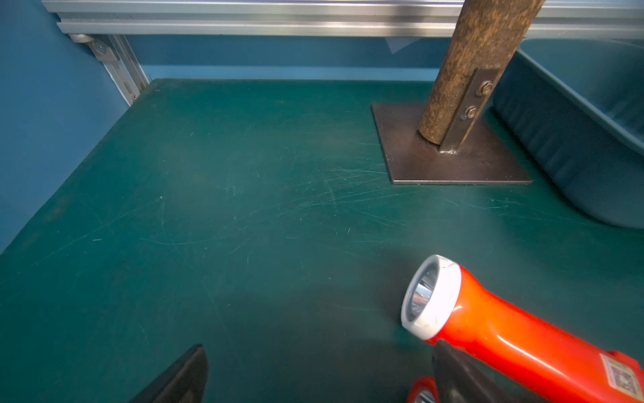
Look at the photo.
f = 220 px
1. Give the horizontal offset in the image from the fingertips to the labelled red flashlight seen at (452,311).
Right 6.6 cm.
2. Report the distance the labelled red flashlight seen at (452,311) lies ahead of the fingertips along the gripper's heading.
About 1.5 cm.
